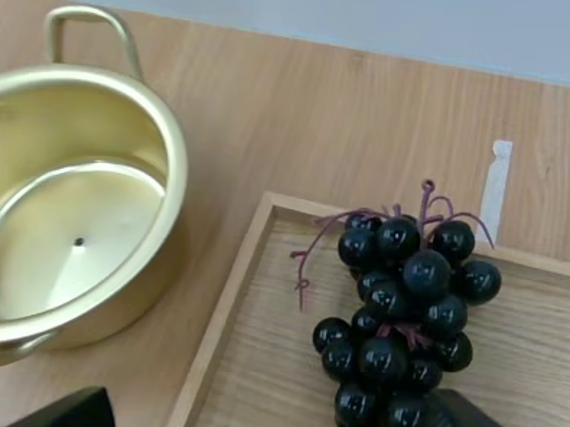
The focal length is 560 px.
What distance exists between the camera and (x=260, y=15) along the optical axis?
16.41 inches

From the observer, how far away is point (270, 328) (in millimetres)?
299

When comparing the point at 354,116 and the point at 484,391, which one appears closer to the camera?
the point at 484,391

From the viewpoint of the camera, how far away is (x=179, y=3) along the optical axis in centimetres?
43.5

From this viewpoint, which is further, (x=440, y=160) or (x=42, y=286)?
(x=440, y=160)

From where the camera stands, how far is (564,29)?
0.337 m

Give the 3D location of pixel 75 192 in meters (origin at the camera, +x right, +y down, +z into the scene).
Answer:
(-0.128, -0.012, 0.359)

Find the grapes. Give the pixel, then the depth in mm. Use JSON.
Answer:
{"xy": [400, 329], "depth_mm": 252}

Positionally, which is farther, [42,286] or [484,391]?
[42,286]

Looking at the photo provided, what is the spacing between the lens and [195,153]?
378 mm

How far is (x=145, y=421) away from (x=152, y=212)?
12.1 cm

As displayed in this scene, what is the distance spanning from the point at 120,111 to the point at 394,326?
195mm

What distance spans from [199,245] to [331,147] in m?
0.106

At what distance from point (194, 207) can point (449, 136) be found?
6.68 inches

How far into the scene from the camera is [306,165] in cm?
36.3

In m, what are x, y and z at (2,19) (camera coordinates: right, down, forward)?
(-0.220, -0.151, 0.470)

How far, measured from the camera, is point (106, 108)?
1.089ft

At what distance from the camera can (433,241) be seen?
0.885ft
